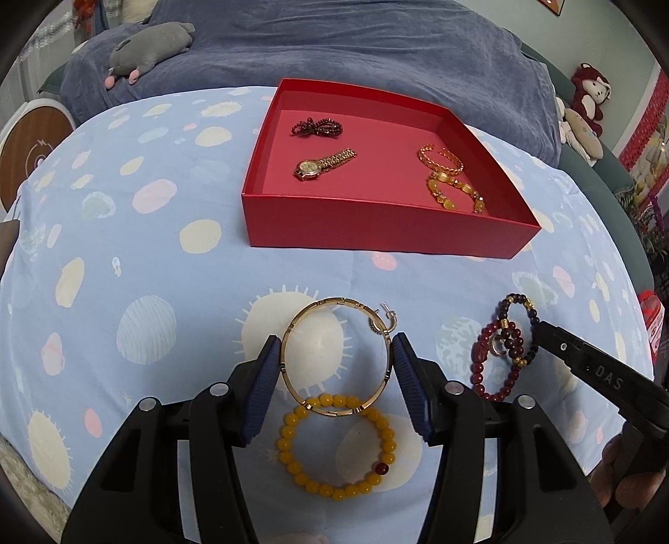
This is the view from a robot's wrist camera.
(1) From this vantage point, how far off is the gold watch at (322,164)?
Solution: Seen from the camera, the gold watch at (322,164) lies at a depth of 22.7 cm.
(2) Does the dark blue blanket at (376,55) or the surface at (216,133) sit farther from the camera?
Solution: Measured from the camera, the farther of the dark blue blanket at (376,55) and the surface at (216,133) is the dark blue blanket at (376,55).
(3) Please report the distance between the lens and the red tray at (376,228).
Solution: The picture puts the red tray at (376,228) at a depth of 16.6 cm.
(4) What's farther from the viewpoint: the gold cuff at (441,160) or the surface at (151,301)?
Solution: Ranking the gold cuff at (441,160) and the surface at (151,301) by depth, the farther comes out as the gold cuff at (441,160).
